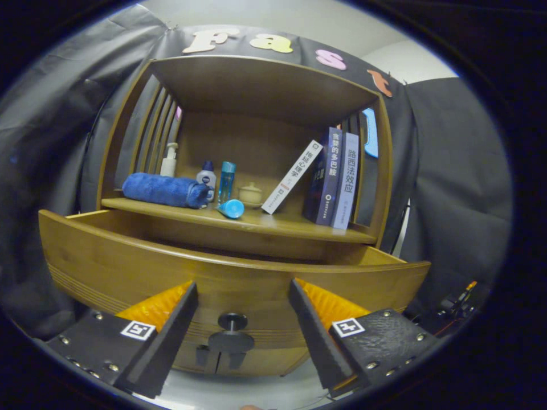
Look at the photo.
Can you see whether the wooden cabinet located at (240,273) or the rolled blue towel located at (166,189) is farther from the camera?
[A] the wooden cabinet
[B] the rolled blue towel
B

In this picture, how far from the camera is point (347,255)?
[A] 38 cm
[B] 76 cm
A

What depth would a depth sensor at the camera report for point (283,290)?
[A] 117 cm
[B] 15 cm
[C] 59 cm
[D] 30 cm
B

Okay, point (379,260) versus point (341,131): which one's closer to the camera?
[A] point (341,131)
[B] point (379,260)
B

